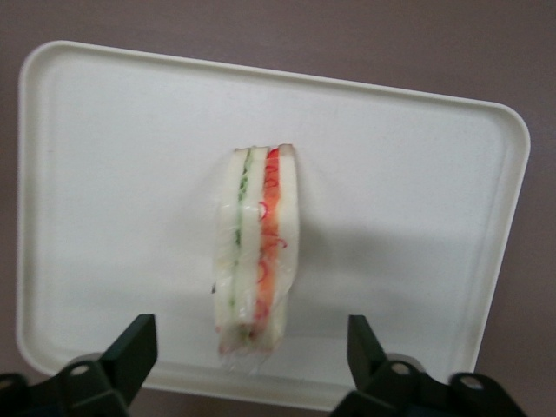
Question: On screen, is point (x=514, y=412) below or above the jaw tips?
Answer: Below.

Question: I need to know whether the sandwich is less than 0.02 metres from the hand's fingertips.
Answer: Nope.

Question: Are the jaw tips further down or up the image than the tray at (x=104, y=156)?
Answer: Down.

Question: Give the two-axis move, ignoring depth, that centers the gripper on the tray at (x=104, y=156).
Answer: Left 0.125 metres; up 0.079 metres.

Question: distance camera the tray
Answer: About 0.263 metres.

